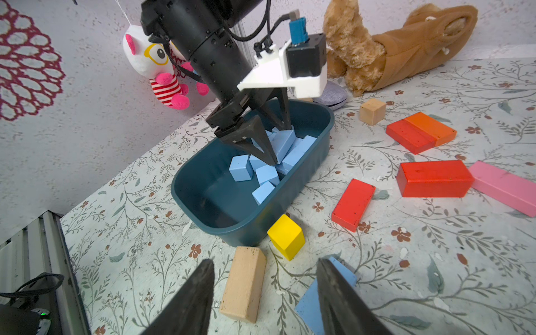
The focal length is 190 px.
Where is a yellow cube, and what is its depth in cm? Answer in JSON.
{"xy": [285, 236], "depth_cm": 20.7}
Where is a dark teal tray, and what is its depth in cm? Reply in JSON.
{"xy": [203, 200], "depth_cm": 31.1}
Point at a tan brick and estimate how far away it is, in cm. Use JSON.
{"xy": [243, 284], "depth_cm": 18.7}
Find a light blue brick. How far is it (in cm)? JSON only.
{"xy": [282, 141], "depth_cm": 28.2}
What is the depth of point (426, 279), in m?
0.174
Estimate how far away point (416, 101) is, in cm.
34.5
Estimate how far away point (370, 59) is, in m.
0.337
